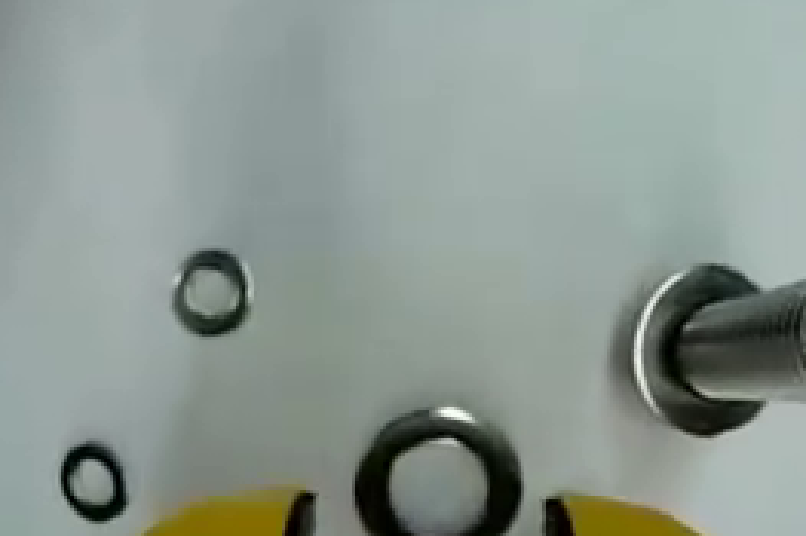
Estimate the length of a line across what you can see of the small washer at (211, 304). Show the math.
True span ≈ 1.9 cm
Edge pixels: (211, 249), (211, 335)
Apparent span = 335 − 249 = 86 px
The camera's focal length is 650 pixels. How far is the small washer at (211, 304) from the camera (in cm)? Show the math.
Distance from the camera = focal length × true span / apparent span = 650 × 1.9 / 86 = 14.4 cm
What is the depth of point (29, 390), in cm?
13.6
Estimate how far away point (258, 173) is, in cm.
14.8
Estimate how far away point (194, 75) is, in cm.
15.4
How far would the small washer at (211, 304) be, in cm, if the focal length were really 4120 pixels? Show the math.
Distance from the camera = focal length × true span / apparent span = 4120 × 1.9 / 86 = 91.0 cm
